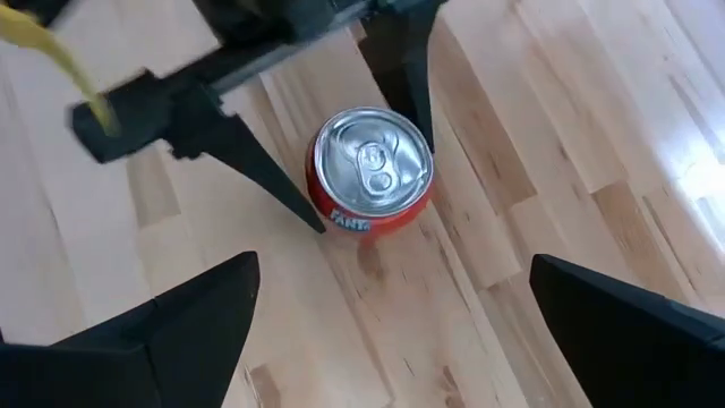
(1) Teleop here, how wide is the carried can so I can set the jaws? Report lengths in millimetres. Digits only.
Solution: 59
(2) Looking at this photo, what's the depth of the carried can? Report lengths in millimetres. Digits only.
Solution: 169
